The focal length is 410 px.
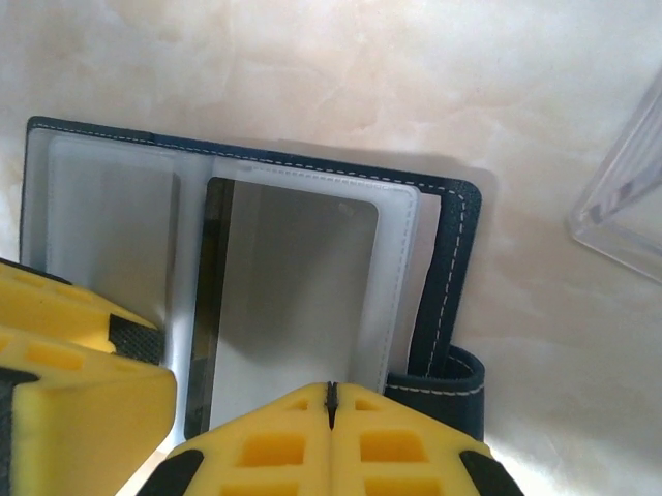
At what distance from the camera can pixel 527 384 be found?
0.098 metres

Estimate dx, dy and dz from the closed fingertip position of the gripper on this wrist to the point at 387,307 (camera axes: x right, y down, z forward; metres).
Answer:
(0.012, -0.023, 0.001)

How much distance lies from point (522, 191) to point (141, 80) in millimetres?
122

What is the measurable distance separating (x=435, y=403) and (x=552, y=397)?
0.029 metres

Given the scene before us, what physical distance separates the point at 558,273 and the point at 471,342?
0.026m

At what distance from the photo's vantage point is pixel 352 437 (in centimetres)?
6.8

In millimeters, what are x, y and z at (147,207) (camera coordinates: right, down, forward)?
(-56, -14, 123)

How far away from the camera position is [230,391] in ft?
0.398

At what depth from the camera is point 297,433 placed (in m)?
0.070

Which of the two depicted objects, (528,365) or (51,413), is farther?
(528,365)

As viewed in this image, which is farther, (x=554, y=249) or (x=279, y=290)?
(x=279, y=290)

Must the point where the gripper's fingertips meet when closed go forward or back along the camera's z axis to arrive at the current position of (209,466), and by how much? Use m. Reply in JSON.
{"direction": "back", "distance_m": 0.033}

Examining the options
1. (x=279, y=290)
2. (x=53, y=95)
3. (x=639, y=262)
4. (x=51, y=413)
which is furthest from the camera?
(x=53, y=95)

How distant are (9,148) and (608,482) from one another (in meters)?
0.225

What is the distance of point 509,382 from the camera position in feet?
0.326

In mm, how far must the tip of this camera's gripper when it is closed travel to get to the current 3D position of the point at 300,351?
22

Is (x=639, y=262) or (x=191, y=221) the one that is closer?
(x=639, y=262)

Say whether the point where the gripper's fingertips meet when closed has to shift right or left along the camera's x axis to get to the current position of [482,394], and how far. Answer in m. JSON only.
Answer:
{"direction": "right", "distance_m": 0.035}

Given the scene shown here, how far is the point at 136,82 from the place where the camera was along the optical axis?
0.134 m

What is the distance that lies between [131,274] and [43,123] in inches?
2.79

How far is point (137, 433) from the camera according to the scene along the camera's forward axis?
0.283ft

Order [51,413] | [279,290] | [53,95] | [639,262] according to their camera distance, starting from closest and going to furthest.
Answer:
[51,413] < [639,262] < [279,290] < [53,95]

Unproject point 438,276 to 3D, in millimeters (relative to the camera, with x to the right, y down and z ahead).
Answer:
(26, 6, 100)

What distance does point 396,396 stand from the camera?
0.096 m

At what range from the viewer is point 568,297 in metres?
0.093

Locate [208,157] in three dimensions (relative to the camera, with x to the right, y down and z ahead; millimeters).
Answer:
(-35, -27, 114)

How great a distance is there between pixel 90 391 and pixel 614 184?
11.3cm
